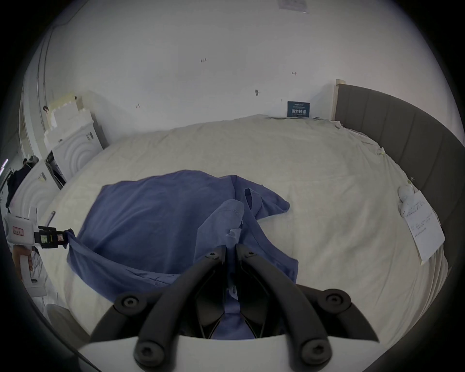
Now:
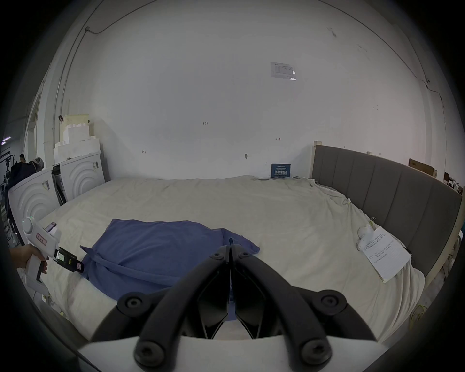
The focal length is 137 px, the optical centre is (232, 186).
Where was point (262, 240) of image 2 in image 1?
[291, 191]
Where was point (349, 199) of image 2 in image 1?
[382, 149]
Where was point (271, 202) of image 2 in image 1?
[294, 141]
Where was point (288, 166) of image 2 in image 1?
[307, 104]
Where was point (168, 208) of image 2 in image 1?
[163, 159]
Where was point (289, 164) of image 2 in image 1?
[308, 102]
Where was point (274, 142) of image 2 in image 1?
[289, 76]
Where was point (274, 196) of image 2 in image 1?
[296, 135]
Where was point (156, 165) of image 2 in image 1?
[153, 117]
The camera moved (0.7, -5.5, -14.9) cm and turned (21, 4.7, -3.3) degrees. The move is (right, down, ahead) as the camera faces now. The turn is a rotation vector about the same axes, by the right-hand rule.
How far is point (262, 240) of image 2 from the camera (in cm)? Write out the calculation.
Same point in image 1: (291, 191)
Lens distortion: small
Corrected for the turn = (291, 191) rotated by (-21, -4.7, 3.3) degrees = (281, 247)
Parallax in x = 281 - 262 = 19 px
Pixels from centre = 281 - 232 = 49 px
Depth = (focal length * move right - pixels from centre * move ahead) / parallax = (137 * 0.7 - 49 * (-14.9)) / 19 = (95.9 - (-730.1)) / 19 = 826 / 19 = 43.5 cm
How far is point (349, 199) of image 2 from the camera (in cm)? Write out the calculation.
Same point in image 1: (382, 149)
Lens distortion: too large to triangulate
Depth by eye ~ 57.9 cm
